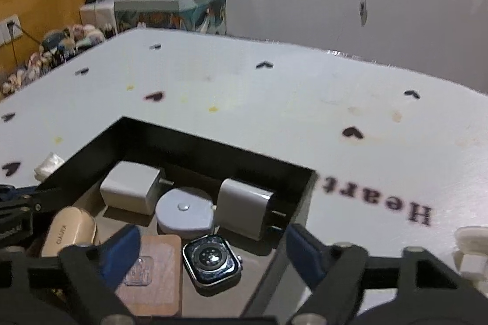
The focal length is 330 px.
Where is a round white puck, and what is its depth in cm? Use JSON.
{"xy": [185, 211], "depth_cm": 27.8}
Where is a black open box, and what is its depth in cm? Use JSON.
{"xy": [192, 147], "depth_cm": 28.8}
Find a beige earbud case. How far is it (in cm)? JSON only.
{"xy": [69, 233], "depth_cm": 23.7}
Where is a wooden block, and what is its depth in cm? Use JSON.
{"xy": [152, 274], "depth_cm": 22.9}
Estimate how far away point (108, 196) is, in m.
0.295
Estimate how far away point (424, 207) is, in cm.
27.5
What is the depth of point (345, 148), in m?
0.358
